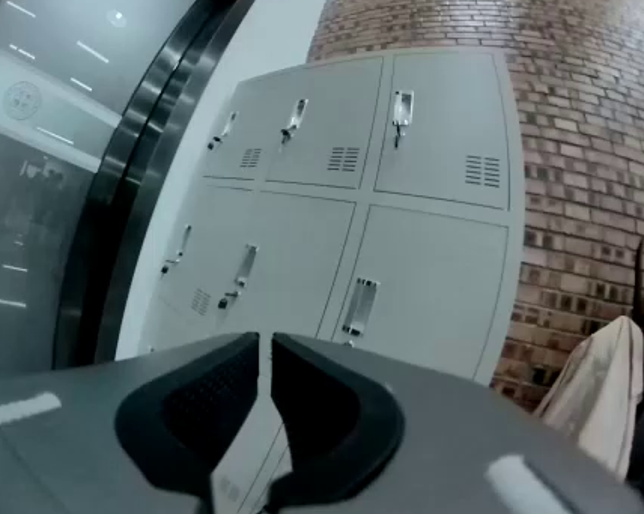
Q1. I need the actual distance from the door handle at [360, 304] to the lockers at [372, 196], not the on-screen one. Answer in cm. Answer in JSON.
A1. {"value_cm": 22}

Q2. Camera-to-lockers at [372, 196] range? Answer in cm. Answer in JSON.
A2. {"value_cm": 46}

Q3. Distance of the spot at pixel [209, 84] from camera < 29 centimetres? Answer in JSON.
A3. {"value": false}

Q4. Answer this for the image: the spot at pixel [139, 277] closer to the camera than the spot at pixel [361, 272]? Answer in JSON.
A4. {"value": false}

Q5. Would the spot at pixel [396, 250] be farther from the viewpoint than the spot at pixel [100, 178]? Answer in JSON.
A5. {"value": false}

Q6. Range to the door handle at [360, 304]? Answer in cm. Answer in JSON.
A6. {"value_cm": 44}

